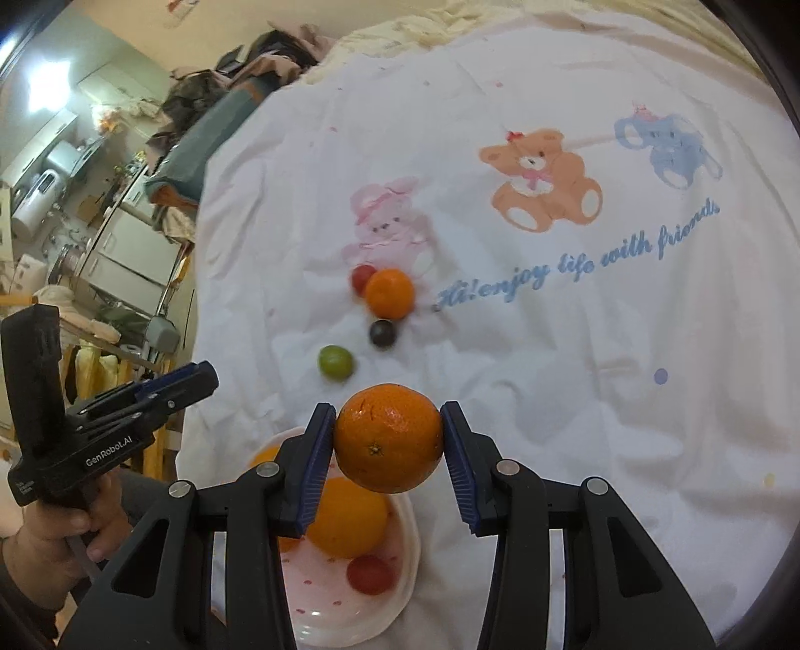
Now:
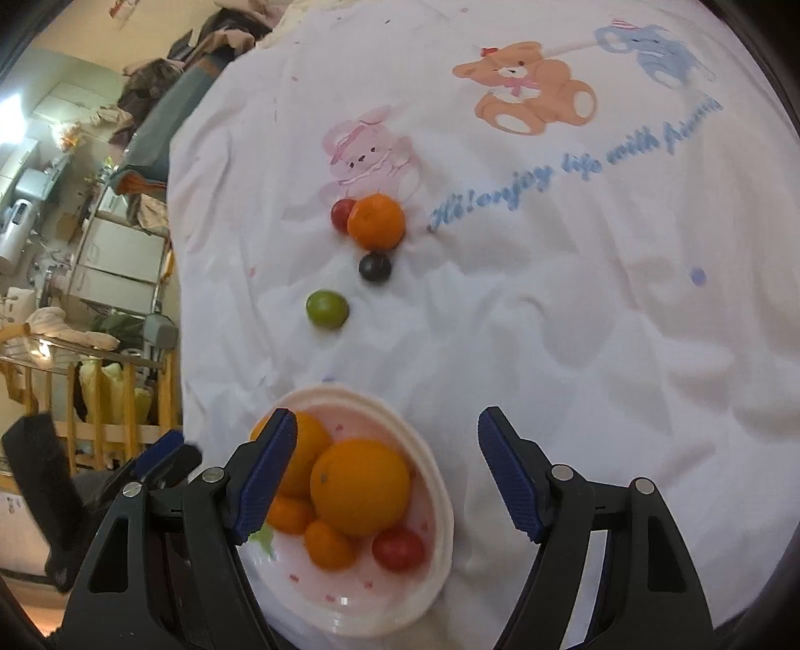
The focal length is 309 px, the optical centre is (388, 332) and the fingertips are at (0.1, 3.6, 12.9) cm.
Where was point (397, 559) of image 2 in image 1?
[366, 583]
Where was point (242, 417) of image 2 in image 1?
[244, 442]
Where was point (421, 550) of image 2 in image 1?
[388, 578]
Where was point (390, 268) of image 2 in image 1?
[396, 336]
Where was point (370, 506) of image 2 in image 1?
[352, 534]
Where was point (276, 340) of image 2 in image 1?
[286, 380]
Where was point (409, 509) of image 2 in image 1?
[383, 542]
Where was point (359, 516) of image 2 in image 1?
[341, 541]
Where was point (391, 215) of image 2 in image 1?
[403, 292]
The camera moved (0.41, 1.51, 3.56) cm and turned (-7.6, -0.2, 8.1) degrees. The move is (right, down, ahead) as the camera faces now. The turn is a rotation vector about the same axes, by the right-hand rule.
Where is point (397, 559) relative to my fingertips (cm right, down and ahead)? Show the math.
Match in image 1: (366, 583)
Lens distortion: too large to triangulate
Depth by eye ≈ 14.5 cm
Right of the camera ≈ 0.5 cm
Down from the camera ≈ 13.3 cm
From the fingertips = (right, down, depth) - fingertips = (0.5, 13.3, 14.5) - (0.1, 3.6, 12.9) = (0.4, 9.7, 1.6) cm
Would closing now pinch that exact spot? no
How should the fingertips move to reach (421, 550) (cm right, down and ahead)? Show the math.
Match in image 1: (388, 578)
Lens distortion: too large to triangulate
Depth by eye ≈ 15.0 cm
Right of the camera ≈ 2.0 cm
Down from the camera ≈ 13.0 cm
From the fingertips = (right, down, depth) - fingertips = (2.0, 13.0, 15.0) - (0.1, 3.6, 12.9) = (1.9, 9.4, 2.1) cm
Would closing now pinch that exact spot? no
